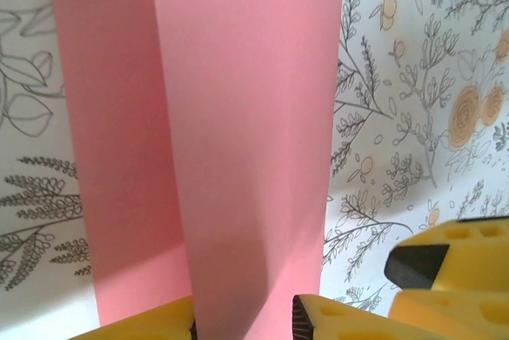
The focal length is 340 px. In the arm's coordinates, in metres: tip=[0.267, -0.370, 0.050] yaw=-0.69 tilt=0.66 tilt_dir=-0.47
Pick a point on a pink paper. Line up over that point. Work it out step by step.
Pink paper: at (93, 57)
Spot straight below the gripper: (194, 259)
Offset right in the image ≈ -0.025 m
Offset up in the image ≈ 0.066 m
Image right, in the arm's axes = (cos(yaw), sin(yaw)) = (cos(-0.69), sin(-0.69)) = (0.771, -0.637)
Image up, in the arm's axes = (-sin(yaw), cos(yaw)) = (0.637, 0.771)
Move = offset right × image right + offset up × image up = -0.025 × (0.771, -0.637) + 0.066 × (0.637, 0.771) = (0.023, 0.067) m
New position = tip + move = (0.267, -0.370) + (0.023, 0.067) = (0.290, -0.303) m
Distance to move = √(0.023² + 0.067²) = 0.071 m
Already lined up (within 0.02 m)? 0.071 ≥ 0.02, so no
